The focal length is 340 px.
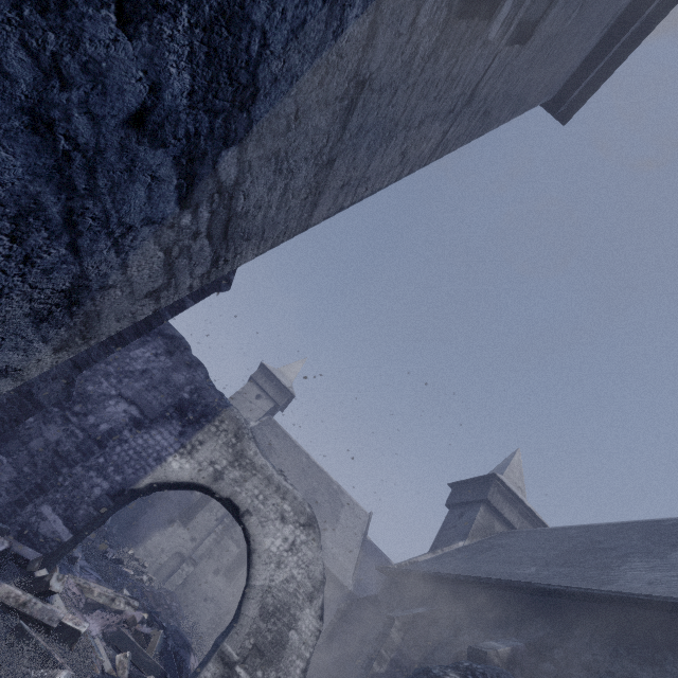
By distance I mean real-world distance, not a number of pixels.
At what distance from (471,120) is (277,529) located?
7326 millimetres

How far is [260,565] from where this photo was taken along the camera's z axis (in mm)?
5930

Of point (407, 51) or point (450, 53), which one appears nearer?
point (407, 51)

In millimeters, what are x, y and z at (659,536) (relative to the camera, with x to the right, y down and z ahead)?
(10243, 6315, 10836)

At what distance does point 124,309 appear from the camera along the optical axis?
6.32ft

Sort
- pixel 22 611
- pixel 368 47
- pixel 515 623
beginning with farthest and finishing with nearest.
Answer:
pixel 515 623
pixel 22 611
pixel 368 47

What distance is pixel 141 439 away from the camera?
650 centimetres

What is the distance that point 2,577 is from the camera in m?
4.75

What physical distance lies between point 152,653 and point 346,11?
10.5 metres

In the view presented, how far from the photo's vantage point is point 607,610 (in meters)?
7.73

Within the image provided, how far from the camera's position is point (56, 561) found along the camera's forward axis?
221 inches

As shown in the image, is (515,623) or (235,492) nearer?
(235,492)

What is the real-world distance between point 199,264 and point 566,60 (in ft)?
27.2

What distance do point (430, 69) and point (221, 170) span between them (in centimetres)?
200

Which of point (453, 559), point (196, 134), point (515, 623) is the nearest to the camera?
point (196, 134)

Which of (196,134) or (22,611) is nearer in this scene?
(196,134)

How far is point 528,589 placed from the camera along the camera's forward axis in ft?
30.7

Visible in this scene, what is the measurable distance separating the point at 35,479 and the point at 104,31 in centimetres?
728

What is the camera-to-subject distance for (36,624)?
426 centimetres

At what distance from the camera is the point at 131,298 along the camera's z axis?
190 centimetres

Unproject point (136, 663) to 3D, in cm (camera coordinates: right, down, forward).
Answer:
(-394, 630, 658)

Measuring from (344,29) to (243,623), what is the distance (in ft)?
24.0

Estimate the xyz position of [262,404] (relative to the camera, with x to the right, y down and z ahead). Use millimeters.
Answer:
(-6648, 5640, 29344)
